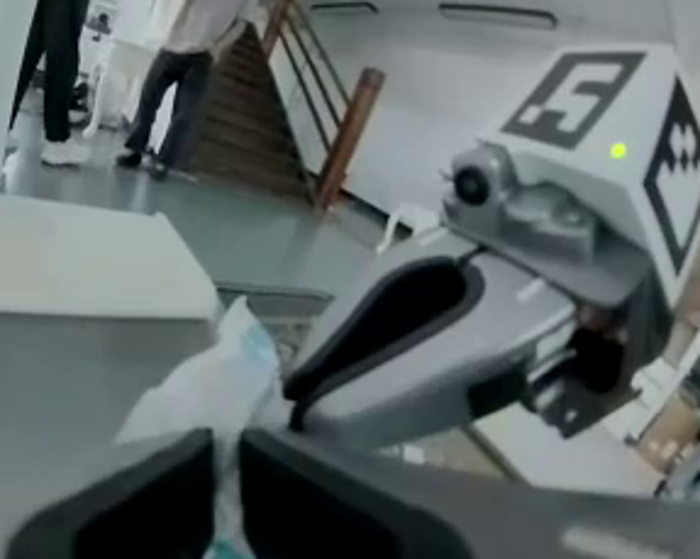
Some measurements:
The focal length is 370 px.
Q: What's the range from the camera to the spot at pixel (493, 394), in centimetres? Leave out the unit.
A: 13.0
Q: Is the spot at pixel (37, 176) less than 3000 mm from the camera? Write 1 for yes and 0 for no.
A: 1
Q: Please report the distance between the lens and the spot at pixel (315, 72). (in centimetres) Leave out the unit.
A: 340.3
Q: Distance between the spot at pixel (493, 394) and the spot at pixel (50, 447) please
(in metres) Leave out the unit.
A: 0.211
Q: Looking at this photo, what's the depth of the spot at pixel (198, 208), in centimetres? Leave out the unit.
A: 177.7
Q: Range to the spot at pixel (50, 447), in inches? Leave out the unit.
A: 5.7
